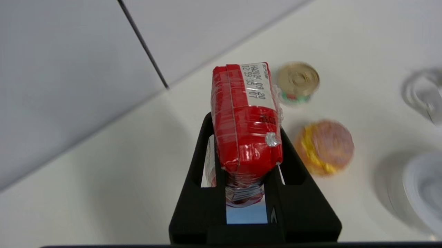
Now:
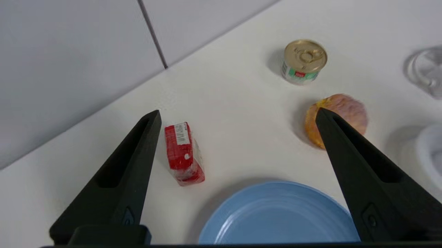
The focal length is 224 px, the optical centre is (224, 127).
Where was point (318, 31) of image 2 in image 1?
[316, 51]
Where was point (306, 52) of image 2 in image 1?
[298, 75]
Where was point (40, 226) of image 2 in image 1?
[46, 235]
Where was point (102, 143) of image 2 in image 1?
[104, 160]
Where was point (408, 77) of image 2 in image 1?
[407, 101]
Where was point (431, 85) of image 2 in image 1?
[430, 110]
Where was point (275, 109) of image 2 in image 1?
hidden
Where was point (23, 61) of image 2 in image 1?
[34, 89]
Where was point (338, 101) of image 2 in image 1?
[325, 129]
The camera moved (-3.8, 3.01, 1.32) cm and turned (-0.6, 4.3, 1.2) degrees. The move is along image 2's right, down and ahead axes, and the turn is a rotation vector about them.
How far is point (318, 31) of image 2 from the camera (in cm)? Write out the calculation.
Match in image 1: (316, 51)
Lens distortion: small
Corrected for the turn = (316, 51) rotated by (0.6, -4.3, -1.2) degrees = (296, 49)
Parallax in x = 296 - 318 = -22 px
Pixels from centre = 296 - 224 = 72 px
Depth = (focal length * move right - pixels from centre * move ahead) / parallax = (224 * (-3.8) - 72 * 1.32) / (-22) = (-851.2 - 95.04) / (-22) = -946.24 / (-22) = 43.0 cm
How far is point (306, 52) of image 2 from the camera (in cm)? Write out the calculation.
Match in image 1: (298, 75)
Lens distortion: small
Corrected for the turn = (298, 75) rotated by (0.6, -4.3, -1.2) degrees = (279, 72)
Parallax in x = 279 - 306 = -27 px
Pixels from centre = 279 - 224 = 55 px
Depth = (focal length * move right - pixels from centre * move ahead) / parallax = (224 * (-3.8) - 55 * 1.32) / (-27) = (-851.2 - 72.6) / (-27) = -923.8 / (-27) = 34.2 cm
